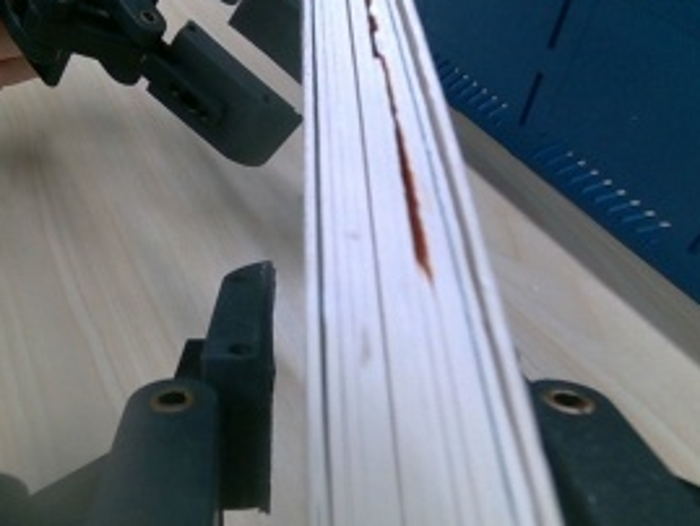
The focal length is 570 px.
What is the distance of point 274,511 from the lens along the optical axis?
0.521 feet

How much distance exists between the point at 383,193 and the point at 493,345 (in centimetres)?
2.7

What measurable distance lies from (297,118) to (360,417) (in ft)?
0.374

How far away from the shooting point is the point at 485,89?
10.37 inches

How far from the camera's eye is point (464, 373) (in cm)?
6.1

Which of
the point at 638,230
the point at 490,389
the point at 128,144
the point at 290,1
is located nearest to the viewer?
the point at 490,389

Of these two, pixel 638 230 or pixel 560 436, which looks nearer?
pixel 560 436

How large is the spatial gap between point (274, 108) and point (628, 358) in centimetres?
14.4

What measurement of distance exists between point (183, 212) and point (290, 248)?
4.9 centimetres

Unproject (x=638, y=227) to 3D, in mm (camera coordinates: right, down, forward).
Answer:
(107, -13, 224)

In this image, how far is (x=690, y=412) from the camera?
0.621 feet

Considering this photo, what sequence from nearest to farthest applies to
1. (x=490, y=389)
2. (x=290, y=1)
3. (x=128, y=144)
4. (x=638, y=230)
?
(x=490, y=389), (x=290, y=1), (x=638, y=230), (x=128, y=144)

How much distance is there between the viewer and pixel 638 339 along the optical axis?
0.674ft

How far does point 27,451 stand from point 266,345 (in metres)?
0.127

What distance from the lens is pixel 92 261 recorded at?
21.0 cm

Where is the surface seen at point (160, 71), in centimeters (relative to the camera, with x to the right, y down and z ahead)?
(-5.1, -5.1, 14.8)

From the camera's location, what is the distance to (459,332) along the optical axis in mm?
65

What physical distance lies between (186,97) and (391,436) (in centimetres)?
12.5

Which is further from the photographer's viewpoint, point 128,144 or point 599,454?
point 128,144

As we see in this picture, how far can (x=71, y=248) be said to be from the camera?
21.2 cm

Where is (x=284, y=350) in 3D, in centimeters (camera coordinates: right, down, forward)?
(-2.3, 3.0, 19.2)

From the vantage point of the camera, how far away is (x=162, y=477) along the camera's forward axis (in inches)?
2.18

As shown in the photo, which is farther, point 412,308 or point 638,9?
point 638,9
